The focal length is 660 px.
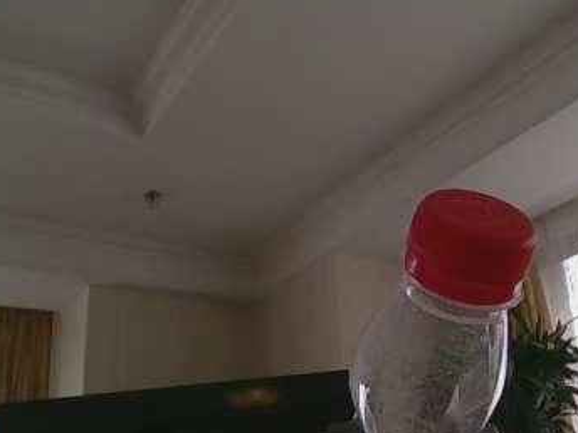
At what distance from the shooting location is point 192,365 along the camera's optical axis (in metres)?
3.431

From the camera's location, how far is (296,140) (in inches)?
103.94

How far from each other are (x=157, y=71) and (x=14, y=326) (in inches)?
82.62

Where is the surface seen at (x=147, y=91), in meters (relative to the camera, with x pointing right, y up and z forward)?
(-0.491, 0.436, 2.470)

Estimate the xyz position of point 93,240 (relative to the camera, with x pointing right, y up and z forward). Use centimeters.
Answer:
(-93.5, -12.7, 333.8)

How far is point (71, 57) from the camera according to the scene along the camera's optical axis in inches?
92.26

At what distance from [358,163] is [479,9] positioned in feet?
3.186

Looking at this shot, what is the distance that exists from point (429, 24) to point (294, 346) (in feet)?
5.695

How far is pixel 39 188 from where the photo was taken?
294.8 cm

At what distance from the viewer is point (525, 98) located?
7.185 feet

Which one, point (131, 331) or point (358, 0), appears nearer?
point (358, 0)

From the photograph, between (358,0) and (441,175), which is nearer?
(358,0)

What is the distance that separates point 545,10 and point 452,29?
0.287 metres

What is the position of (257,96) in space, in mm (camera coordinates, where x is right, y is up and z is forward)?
(-99, 411, 2369)

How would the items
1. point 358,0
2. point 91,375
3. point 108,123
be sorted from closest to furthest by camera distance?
1. point 358,0
2. point 108,123
3. point 91,375

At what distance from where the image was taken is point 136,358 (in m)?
3.307

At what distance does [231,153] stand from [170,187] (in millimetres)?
387

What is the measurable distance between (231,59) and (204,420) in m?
1.356

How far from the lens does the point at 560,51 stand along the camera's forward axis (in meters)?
2.059

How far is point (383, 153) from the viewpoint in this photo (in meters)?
2.773

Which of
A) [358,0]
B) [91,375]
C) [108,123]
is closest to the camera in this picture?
[358,0]

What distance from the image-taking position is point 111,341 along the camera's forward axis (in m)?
3.284
